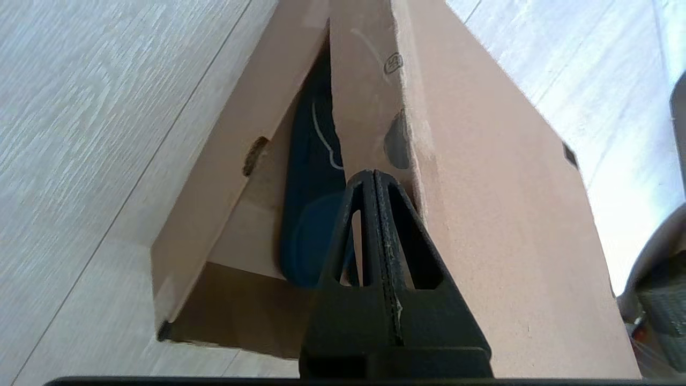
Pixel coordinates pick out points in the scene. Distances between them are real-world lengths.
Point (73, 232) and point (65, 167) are 6.3 centimetres apart.
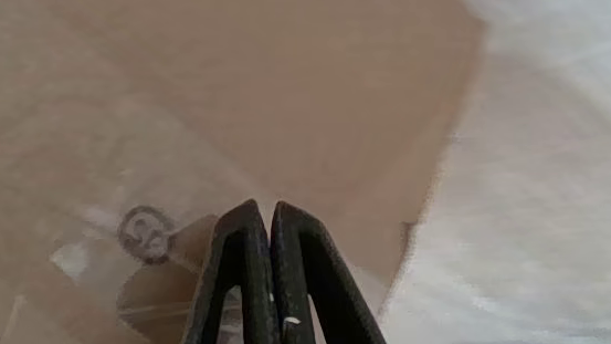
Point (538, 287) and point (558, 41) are 17.3 centimetres apart.
